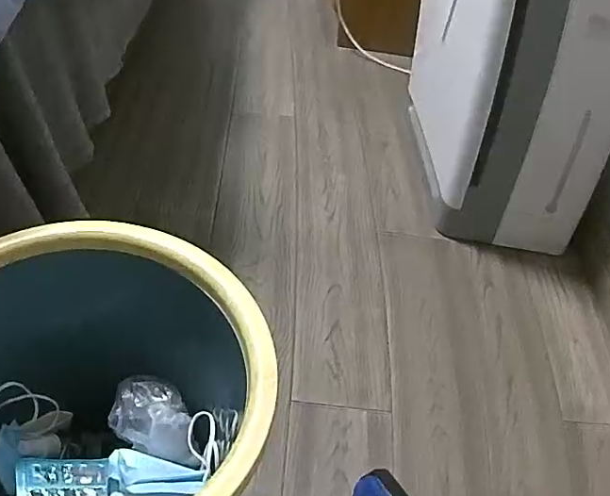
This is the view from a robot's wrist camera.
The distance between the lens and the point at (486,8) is 26.7 in.
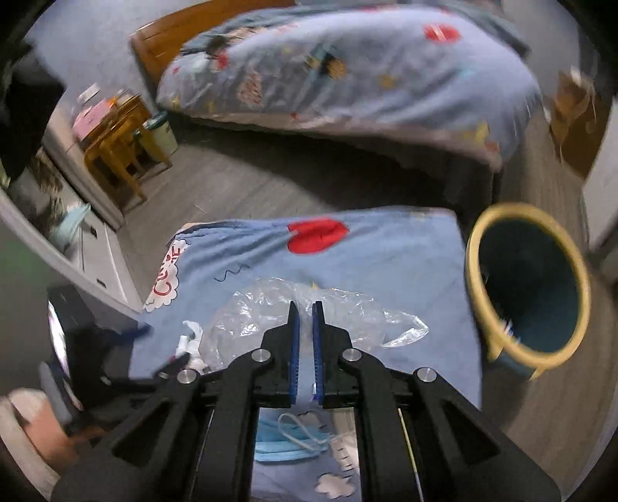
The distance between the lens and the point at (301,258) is 13.8 in.
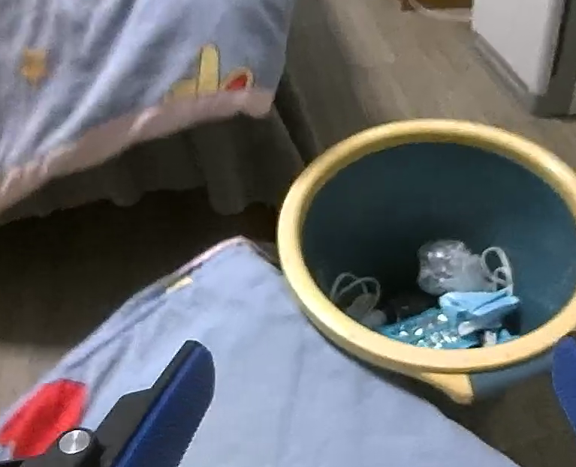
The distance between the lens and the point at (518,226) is 16.8 in.
